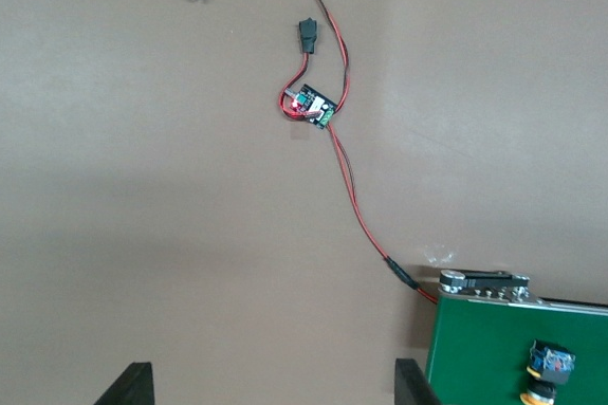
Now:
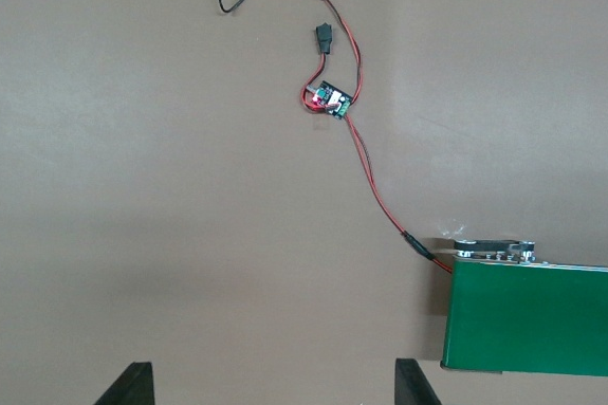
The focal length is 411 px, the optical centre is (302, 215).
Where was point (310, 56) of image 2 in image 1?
[291, 55]
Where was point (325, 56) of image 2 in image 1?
[308, 56]
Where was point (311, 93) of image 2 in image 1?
[290, 98]
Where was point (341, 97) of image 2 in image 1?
[323, 104]
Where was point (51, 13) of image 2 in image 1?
out of view
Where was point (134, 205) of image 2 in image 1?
[87, 213]
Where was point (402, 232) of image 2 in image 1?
[384, 257]
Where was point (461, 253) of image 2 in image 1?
[447, 288]
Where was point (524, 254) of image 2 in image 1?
[517, 290]
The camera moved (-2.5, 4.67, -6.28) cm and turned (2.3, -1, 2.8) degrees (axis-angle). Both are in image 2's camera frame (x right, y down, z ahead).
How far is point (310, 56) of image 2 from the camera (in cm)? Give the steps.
In image 1: (291, 55)
Lens distortion: small
Without the rotation = (291, 55) rotated by (-2.3, 1, -2.8) degrees = (291, 74)
Shift in x = 291 − 310 = -19 px
Pixels from centre = 291 − 302 = -11 px
Depth = (focal length × move right − pixels from centre × move ahead) ÷ shift = (411 × (-2.5) − (-11) × (-6.28)) ÷ (-19) = (-1027.5 − 69.08) ÷ (-19) = -1096.58 ÷ (-19) = 57.7 cm
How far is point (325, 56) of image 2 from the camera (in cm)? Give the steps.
In image 1: (308, 56)
Lens distortion: small
Without the rotation = (308, 56) rotated by (-2.3, 1, -2.8) degrees = (308, 74)
Shift in y = 74 − 56 = 18 px
Pixels from centre = 74 − 215 = -141 px
Depth = (focal length × move down − pixels from centre × move ahead) ÷ shift = (411 × 4.67 − (-141) × (-6.28)) ÷ 18 = (1919.37 − 885.48) ÷ 18 = 1033.89 ÷ 18 = 57.4 cm
